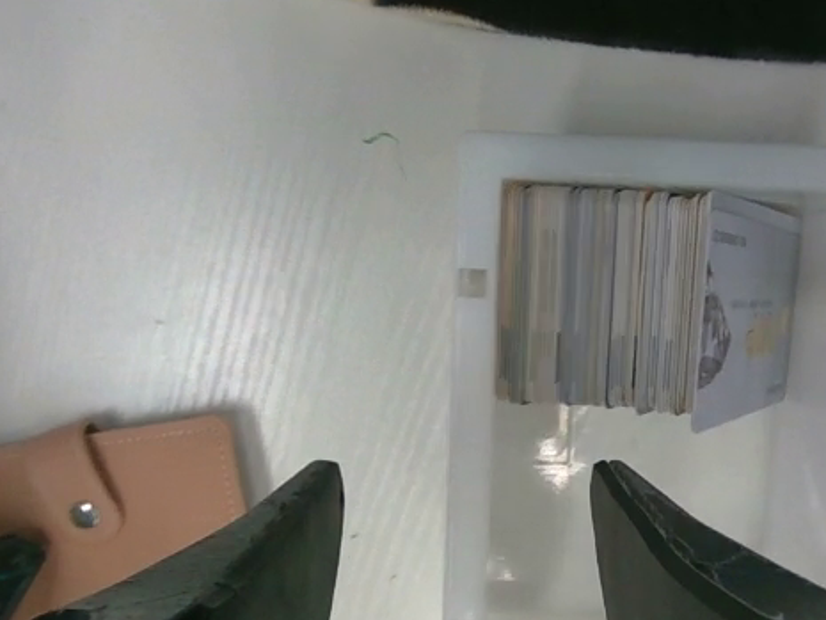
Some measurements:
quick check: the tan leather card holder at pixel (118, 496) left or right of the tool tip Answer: left
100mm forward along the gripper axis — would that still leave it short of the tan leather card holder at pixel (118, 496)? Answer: no
